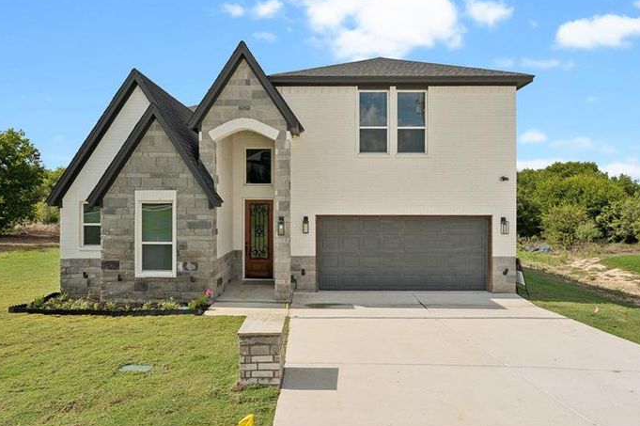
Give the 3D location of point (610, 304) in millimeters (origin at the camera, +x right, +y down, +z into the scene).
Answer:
(7722, 2437, 12797)

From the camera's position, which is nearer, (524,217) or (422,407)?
(422,407)

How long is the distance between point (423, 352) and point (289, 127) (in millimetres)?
6507

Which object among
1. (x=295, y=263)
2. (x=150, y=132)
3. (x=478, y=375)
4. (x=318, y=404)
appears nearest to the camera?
(x=318, y=404)

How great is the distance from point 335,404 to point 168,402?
1.90 meters

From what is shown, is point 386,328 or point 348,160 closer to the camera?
point 386,328

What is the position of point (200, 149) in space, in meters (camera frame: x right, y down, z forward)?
(-3.01, -1.60, 11.58)

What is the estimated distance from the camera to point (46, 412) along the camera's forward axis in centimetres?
485

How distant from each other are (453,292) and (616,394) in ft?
24.2

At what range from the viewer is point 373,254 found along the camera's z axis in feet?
44.3

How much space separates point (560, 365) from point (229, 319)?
5940 mm

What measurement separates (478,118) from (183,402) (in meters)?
11.3

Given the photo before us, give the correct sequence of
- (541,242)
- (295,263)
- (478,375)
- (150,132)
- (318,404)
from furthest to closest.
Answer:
(541,242) → (295,263) → (150,132) → (478,375) → (318,404)

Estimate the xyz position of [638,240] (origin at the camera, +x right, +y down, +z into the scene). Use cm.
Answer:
(2018, 175, 3068)

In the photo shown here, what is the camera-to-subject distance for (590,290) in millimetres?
16655

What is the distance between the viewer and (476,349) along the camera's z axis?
7.79m

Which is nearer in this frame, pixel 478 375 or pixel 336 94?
pixel 478 375

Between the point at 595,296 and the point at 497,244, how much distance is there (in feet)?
12.0

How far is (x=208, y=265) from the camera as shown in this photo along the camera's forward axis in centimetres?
1099

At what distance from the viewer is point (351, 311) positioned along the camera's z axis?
10628 millimetres

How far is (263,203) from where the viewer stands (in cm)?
1426

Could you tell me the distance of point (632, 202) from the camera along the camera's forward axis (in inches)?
1256

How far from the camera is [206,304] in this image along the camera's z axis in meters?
10.6
